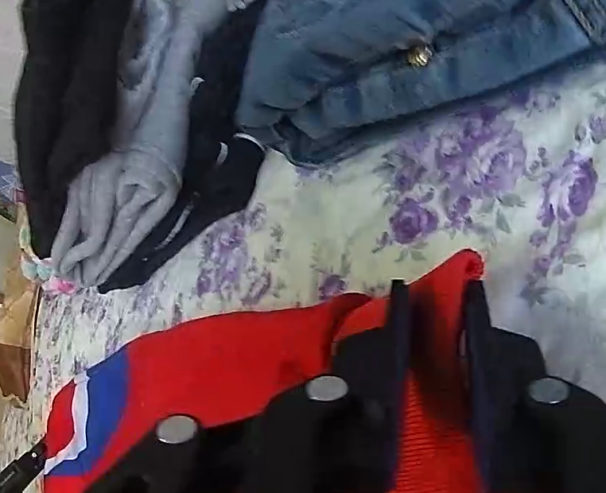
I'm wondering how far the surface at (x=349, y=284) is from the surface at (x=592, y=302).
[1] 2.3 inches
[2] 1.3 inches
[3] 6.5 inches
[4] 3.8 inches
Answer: 4
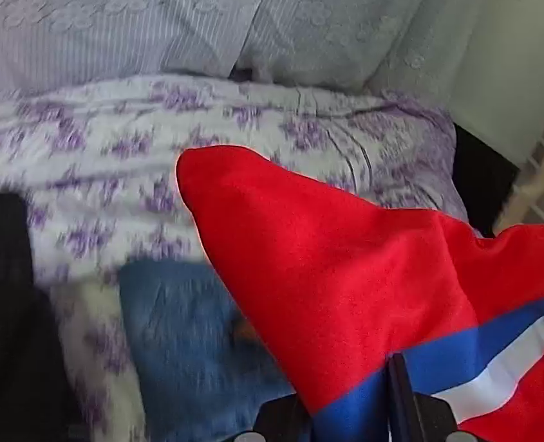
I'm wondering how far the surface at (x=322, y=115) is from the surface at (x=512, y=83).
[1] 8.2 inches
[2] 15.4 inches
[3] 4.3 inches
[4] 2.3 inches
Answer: 2
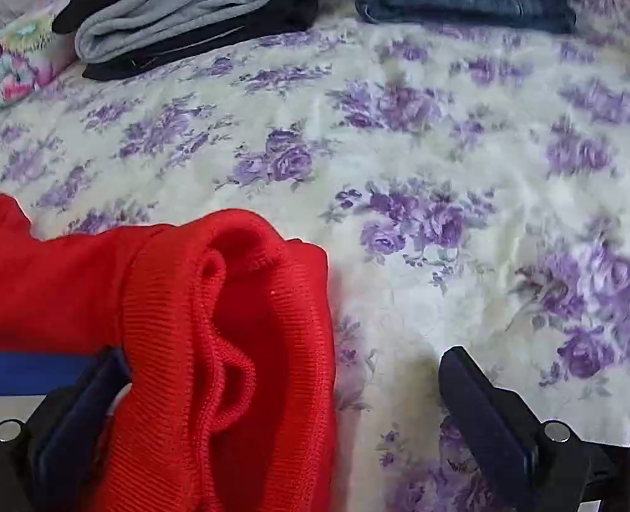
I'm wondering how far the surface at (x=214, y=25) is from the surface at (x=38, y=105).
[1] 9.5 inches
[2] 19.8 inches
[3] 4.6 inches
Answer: 1
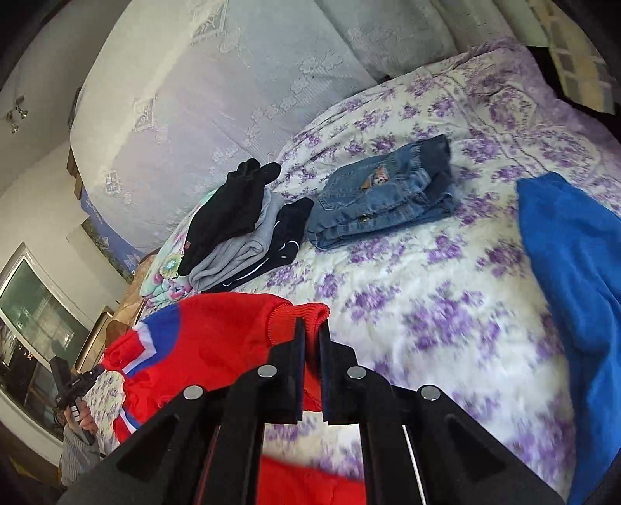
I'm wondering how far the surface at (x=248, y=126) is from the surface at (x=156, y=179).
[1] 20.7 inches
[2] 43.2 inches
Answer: 1
